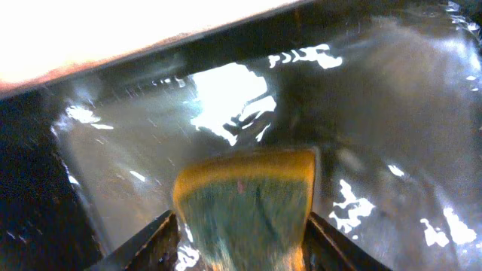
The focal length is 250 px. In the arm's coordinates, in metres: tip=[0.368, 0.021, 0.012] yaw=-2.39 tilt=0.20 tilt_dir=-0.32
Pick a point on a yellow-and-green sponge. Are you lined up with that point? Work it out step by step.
Yellow-and-green sponge: at (245, 191)
Where the gripper would land: (238, 224)
Gap right in the picture ≈ 0.004 m
Gap up in the picture ≈ 0.019 m
Picture right, in the arm's axes = (cos(yaw), sin(yaw)) = (cos(-2.39), sin(-2.39)) = (-0.731, -0.683)
Picture up, in the arm's axes = (-sin(yaw), cos(yaw)) = (0.683, -0.731)
Move = gap right × picture right + gap up × picture up = 0.004 × (-0.731, -0.683) + 0.019 × (0.683, -0.731) = (0.010, -0.017) m
New position = tip + move = (0.368, 0.021) + (0.010, -0.017) = (0.378, 0.004) m
Length of the move = √(0.010² + (-0.017)²) = 0.01972 m
Lined up (within 0.02 m)? 0.01972 < 0.02, so yes
